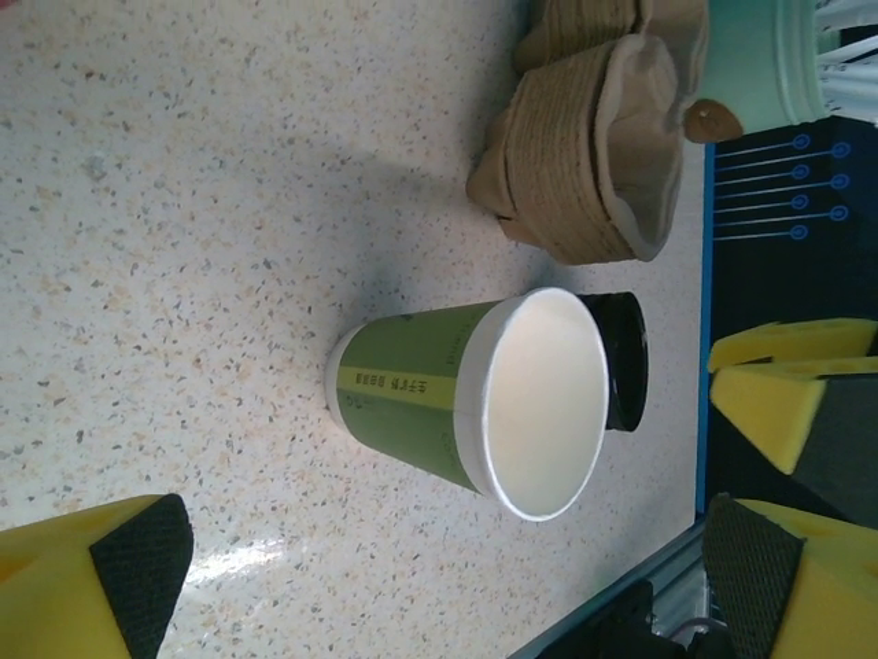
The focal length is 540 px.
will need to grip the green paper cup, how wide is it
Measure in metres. 0.075 metres
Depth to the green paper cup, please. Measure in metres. 0.173 metres
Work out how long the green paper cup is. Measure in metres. 0.115 metres
